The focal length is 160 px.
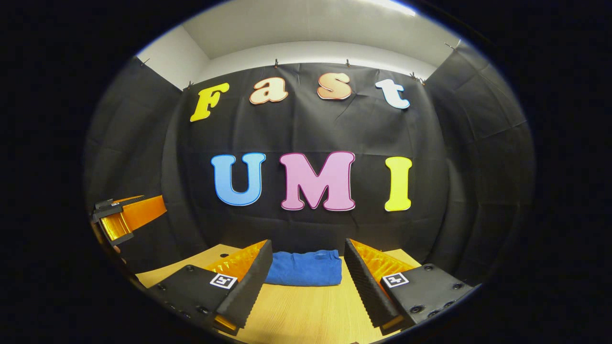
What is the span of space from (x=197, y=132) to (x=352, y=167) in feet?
2.86

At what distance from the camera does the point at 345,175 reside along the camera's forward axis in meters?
0.66

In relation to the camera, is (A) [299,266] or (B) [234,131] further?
(B) [234,131]

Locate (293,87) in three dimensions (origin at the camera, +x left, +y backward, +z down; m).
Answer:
(0.070, -0.713, -0.552)

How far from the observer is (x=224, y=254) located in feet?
2.07

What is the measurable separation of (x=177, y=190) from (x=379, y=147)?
3.689 feet

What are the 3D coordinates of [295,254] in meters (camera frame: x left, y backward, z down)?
(0.058, -0.694, 0.458)

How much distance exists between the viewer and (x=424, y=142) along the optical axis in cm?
64.8

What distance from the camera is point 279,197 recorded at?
68.6 centimetres

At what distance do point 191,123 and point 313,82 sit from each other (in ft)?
2.55

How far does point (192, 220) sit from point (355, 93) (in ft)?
4.13

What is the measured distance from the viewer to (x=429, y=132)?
2.135 ft

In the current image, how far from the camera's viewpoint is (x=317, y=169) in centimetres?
66.9

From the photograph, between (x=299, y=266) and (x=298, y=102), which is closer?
(x=299, y=266)

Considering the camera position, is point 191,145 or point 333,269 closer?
point 333,269

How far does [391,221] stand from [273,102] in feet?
3.01

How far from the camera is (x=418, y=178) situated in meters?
0.64

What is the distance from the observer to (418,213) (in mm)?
637

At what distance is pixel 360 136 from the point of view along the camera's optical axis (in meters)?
0.67

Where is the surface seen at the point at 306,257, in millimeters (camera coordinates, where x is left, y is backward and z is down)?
(2, -663, 457)

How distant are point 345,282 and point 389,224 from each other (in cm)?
38.8
